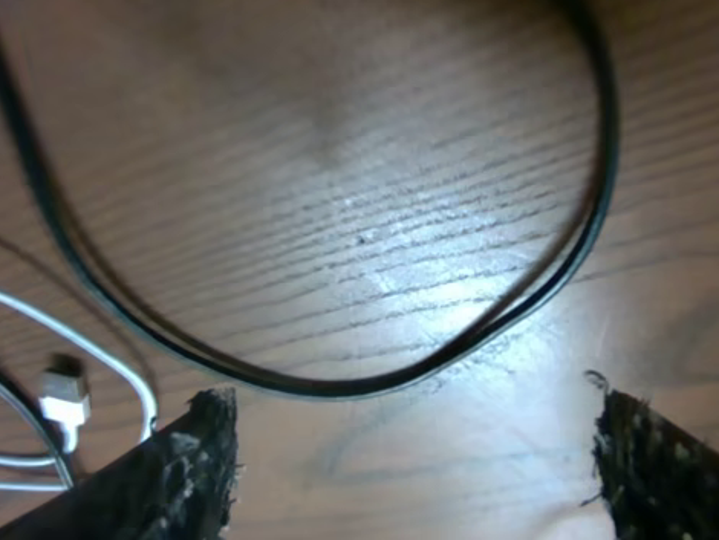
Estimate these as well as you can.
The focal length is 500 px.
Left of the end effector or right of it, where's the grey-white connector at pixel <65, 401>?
left

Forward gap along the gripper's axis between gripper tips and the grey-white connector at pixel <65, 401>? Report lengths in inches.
2.9 inches

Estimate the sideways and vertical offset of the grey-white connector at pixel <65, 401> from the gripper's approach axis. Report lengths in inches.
left 5.1 inches, down 2.1 inches

